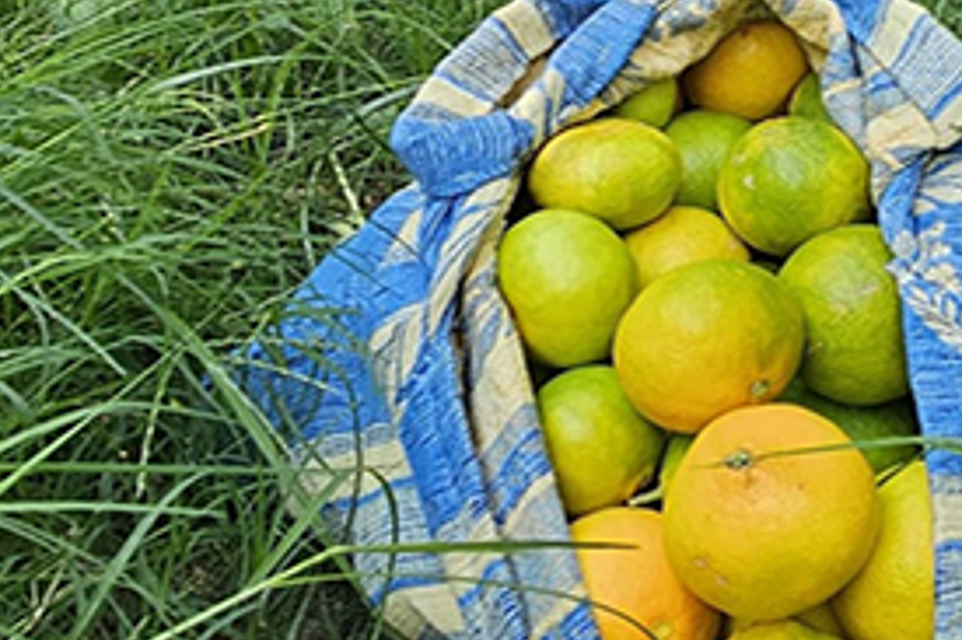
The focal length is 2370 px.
Width of the green citrus fruit at (708, 344) greater than 0.1 m?
Answer:
Nope
How far is the green citrus fruit at (708, 344) from me, looking through this camera? Report lengths in m. Leave out the unit.
Answer:
0.803
